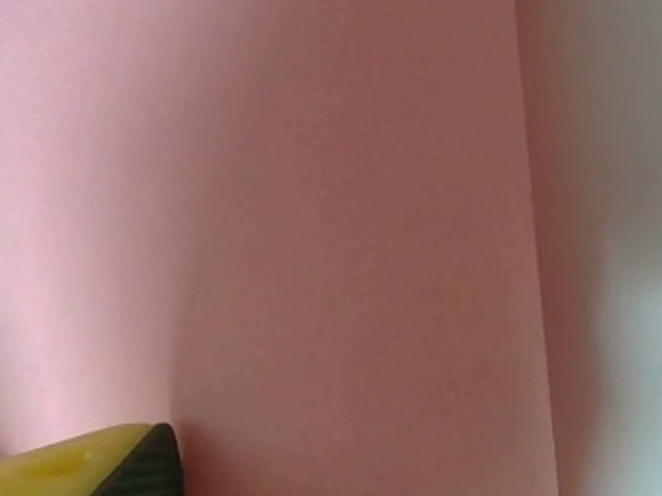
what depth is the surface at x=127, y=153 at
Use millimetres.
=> Approx. 105 mm.
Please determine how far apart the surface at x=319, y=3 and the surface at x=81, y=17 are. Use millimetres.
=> Approx. 32 mm.
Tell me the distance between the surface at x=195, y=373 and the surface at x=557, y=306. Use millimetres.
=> Approx. 49 mm.
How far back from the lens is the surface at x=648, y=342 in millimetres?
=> Approx. 102 mm.
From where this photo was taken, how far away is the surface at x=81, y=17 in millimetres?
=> Approx. 103 mm.
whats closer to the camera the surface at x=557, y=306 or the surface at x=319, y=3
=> The surface at x=319, y=3.
